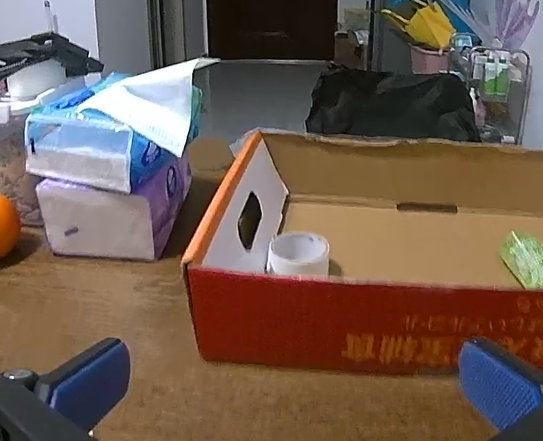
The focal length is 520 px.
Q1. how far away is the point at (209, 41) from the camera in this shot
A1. 179.5 inches

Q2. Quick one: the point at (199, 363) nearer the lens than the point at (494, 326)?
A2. no

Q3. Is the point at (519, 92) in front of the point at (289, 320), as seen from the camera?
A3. no

